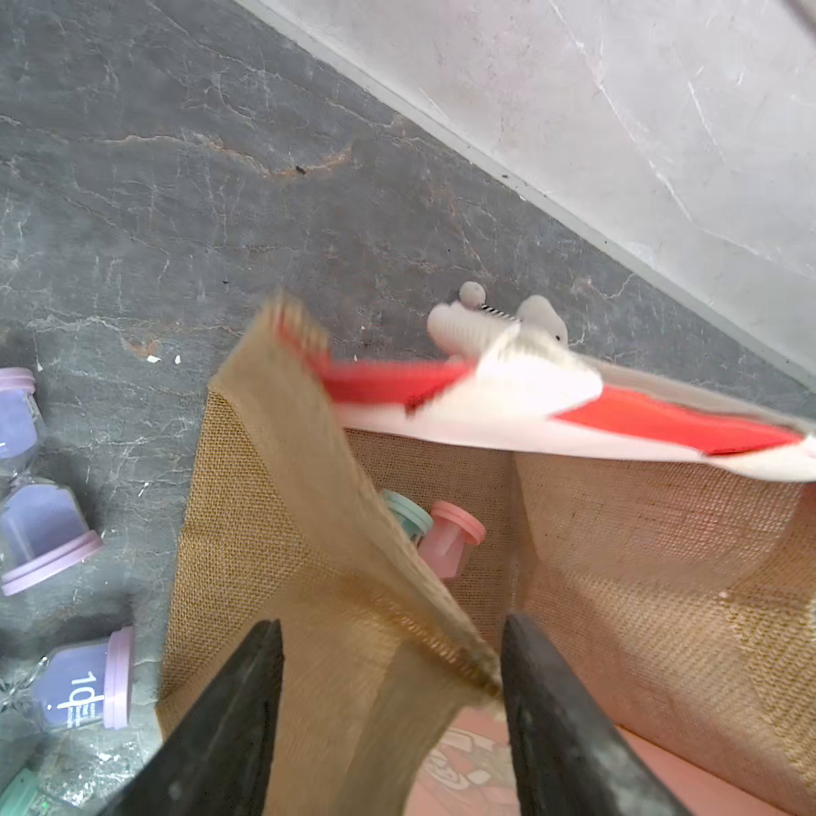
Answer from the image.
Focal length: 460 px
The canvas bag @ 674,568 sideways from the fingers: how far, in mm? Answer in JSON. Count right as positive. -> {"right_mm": 129}
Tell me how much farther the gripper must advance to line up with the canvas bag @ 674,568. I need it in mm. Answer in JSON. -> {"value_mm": 91}
